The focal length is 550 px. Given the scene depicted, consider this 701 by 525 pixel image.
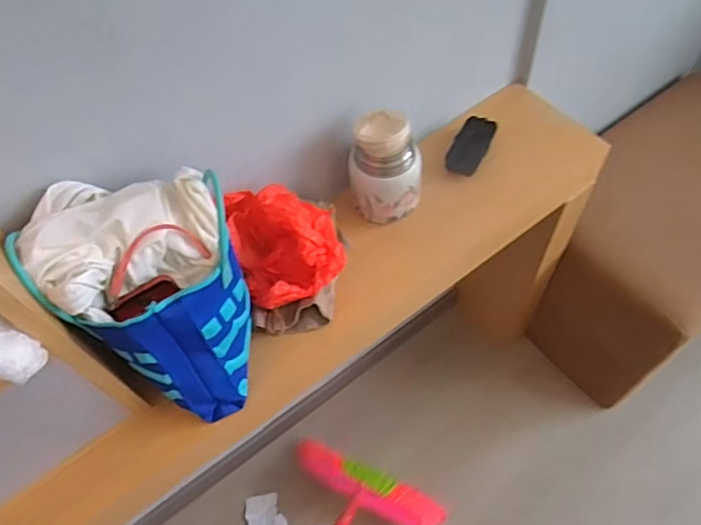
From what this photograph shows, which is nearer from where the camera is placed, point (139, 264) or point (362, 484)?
point (139, 264)

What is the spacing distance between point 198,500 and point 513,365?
816mm

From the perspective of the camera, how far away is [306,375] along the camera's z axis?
72.6 cm

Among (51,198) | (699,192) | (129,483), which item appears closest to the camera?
(51,198)

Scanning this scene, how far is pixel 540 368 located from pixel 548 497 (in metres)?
0.298

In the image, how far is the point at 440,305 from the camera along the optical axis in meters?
1.383

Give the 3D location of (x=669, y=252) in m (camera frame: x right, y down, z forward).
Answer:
(0.700, -0.022, 1.200)

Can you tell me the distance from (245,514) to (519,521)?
2.064 feet

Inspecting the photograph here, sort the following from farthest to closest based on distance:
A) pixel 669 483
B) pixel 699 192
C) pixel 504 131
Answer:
pixel 669 483, pixel 699 192, pixel 504 131

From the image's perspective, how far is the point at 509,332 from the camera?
4.503 ft

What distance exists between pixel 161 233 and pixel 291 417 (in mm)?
890

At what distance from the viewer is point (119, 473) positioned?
2.146ft

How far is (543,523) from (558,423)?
23.0cm

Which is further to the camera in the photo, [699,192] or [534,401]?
[534,401]

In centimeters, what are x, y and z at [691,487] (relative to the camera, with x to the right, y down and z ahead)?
(80.5, 53.1, 129.1)

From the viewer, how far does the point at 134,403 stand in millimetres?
633

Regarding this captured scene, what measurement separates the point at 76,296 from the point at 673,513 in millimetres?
1378

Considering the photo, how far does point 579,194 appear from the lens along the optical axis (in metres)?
0.893

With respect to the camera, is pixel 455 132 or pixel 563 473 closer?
pixel 455 132

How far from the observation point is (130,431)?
2.155 ft

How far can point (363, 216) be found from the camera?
30.80 inches

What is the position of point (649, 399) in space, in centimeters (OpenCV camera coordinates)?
(71.1, 32.6, 130.1)

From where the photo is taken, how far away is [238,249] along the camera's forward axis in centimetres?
68.9
